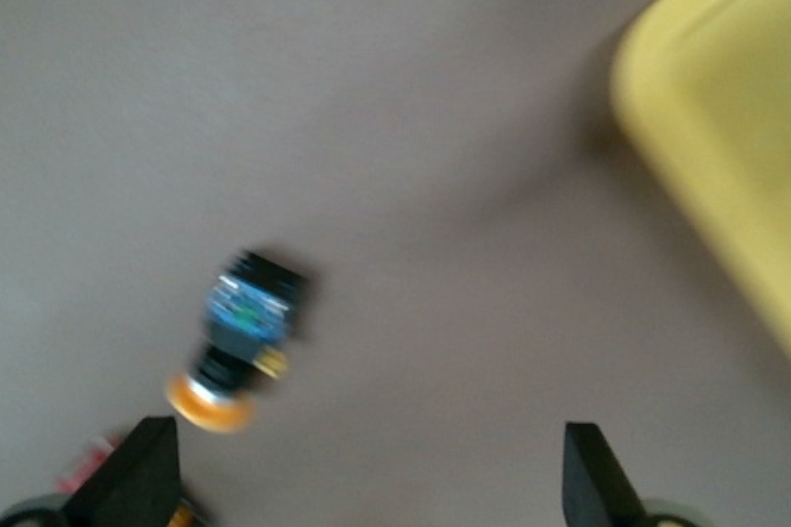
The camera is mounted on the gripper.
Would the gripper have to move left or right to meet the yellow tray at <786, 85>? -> Right!
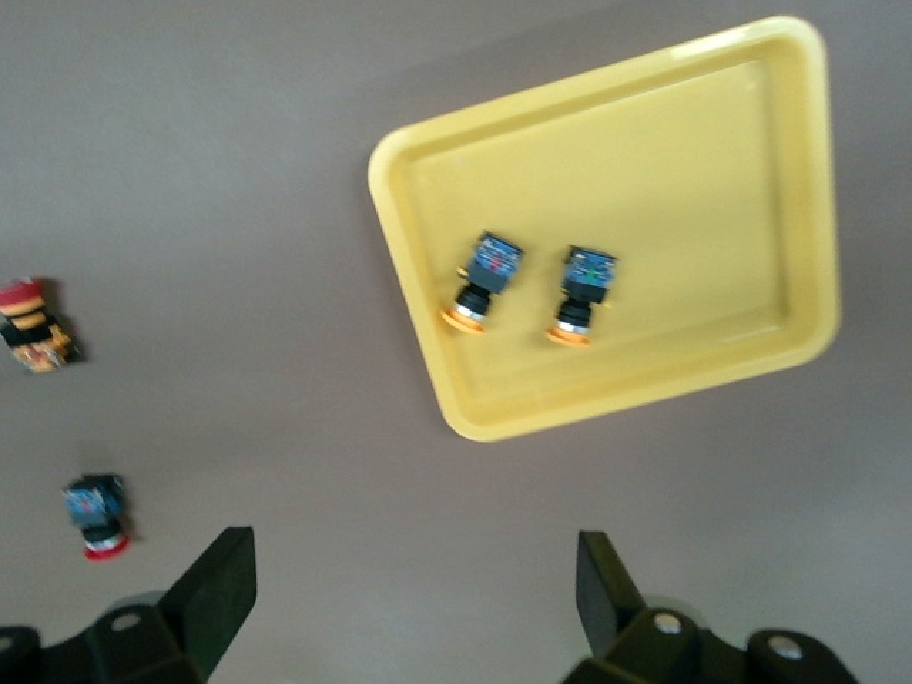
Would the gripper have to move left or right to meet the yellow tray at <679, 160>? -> Right!
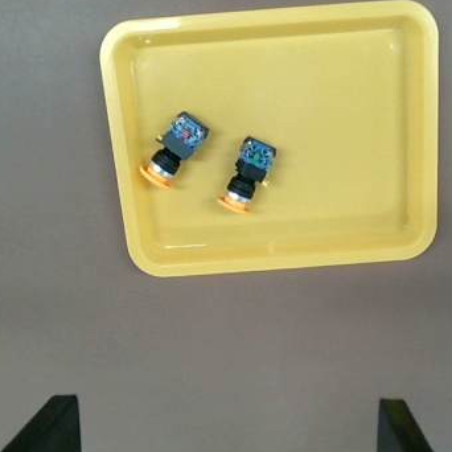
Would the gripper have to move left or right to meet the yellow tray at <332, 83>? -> Right!
